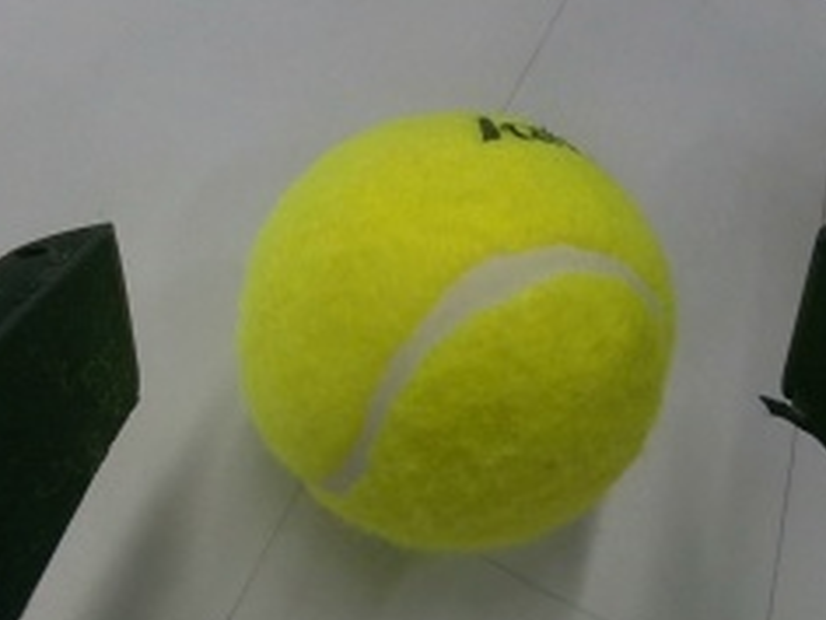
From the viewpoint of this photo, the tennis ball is 9.0 cm away.
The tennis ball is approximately 6.0 cm in width.
